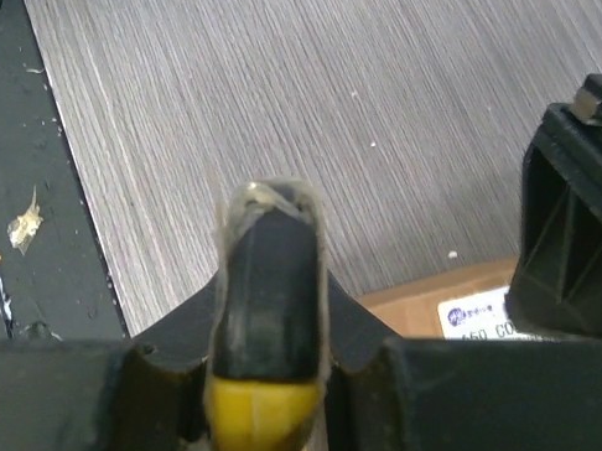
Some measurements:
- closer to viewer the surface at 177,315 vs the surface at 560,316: the surface at 177,315
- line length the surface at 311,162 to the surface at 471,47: 12.9 centimeters
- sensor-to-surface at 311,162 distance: 29.2 centimeters
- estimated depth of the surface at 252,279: 6.3 centimeters
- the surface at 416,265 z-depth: 28.6 centimeters
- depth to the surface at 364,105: 29.9 centimeters
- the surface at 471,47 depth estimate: 30.9 centimeters
